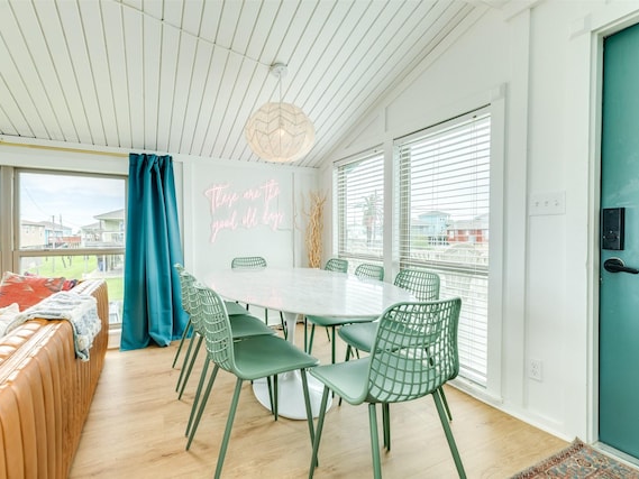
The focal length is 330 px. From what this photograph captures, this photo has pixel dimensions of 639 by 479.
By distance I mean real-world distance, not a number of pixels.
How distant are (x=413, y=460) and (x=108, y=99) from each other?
3.22 metres

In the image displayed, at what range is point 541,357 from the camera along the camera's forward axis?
1.88m

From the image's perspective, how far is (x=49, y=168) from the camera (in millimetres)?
3068

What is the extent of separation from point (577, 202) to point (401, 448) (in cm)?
157

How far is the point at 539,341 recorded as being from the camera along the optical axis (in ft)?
6.19

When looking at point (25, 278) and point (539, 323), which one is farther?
point (25, 278)

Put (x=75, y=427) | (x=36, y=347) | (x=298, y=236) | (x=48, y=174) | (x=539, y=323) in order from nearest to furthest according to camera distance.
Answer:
(x=36, y=347), (x=75, y=427), (x=539, y=323), (x=48, y=174), (x=298, y=236)

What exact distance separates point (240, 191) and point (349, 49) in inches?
77.9

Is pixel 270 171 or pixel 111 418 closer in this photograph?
pixel 111 418

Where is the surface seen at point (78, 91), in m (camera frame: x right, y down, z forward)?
(-1.83, -1.12, 2.44)

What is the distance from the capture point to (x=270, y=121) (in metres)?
2.15

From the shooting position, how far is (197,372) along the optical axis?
2.60 m

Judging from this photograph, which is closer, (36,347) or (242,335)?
(36,347)

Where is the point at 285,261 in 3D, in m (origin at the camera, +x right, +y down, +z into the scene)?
(-0.43, 0.28, 4.10)

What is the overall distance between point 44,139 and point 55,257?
111 cm

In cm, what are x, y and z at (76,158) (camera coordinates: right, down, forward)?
(-234, -78, 311)

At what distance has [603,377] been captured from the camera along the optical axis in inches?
67.1

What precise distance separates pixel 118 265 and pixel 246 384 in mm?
2026

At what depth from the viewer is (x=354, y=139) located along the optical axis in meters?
3.52

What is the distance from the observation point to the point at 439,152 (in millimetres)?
2550

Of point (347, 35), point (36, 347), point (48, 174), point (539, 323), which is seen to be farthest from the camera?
point (48, 174)

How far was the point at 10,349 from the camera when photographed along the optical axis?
105 centimetres

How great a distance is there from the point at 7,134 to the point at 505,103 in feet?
12.9
